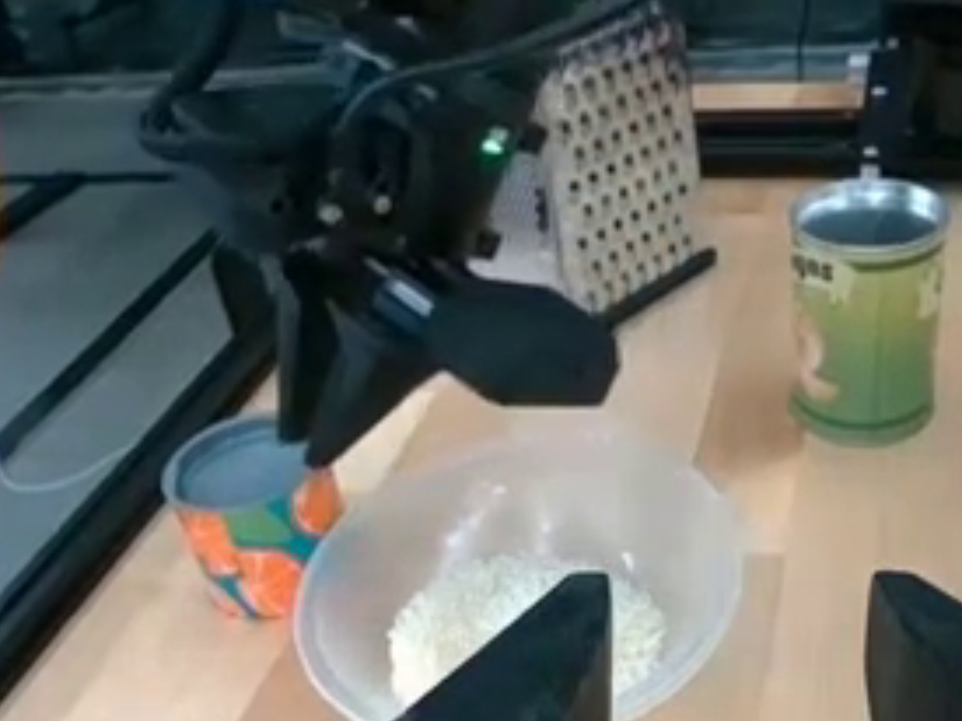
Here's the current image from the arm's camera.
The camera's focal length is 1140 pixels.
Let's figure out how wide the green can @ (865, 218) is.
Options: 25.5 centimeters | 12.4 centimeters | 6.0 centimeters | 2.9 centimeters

6.0 centimeters

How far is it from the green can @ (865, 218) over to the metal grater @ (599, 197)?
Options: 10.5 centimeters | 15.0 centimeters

15.0 centimeters

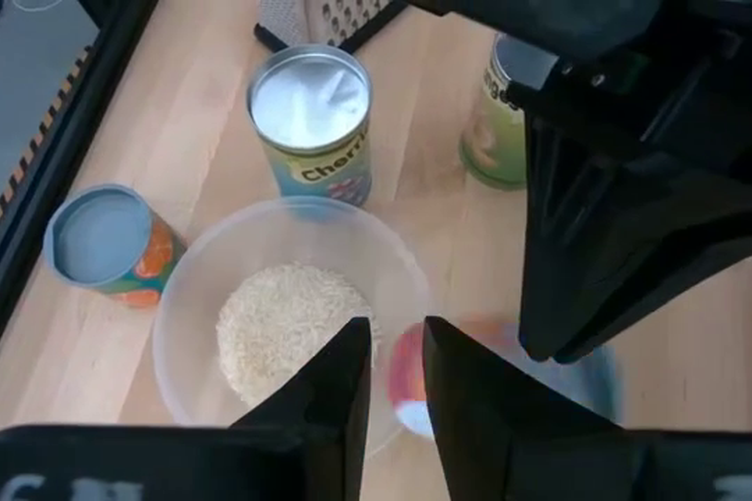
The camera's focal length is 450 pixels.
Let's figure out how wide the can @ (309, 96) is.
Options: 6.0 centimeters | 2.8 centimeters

6.0 centimeters

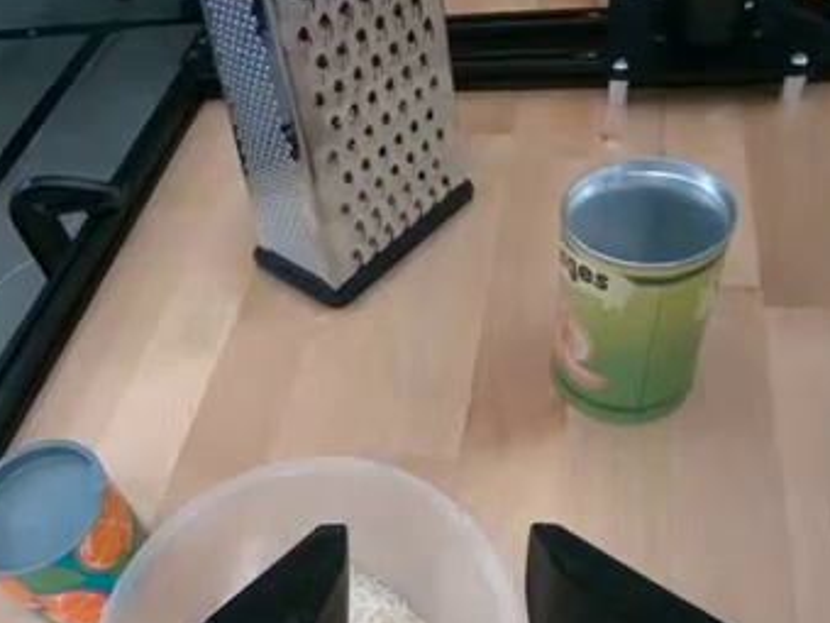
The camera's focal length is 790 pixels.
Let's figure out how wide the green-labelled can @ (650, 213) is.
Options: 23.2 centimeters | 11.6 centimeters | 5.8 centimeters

5.8 centimeters

